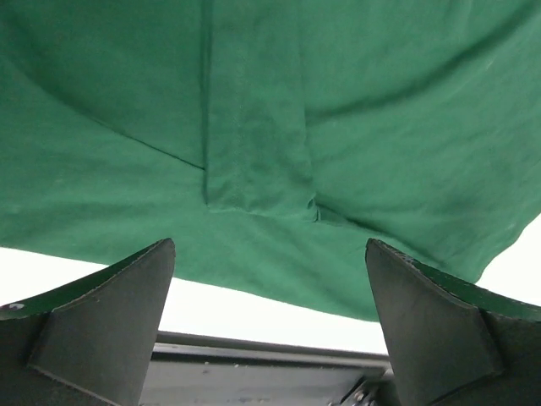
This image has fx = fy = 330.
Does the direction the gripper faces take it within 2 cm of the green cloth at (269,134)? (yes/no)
Yes

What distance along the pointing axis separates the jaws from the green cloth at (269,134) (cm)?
8.8

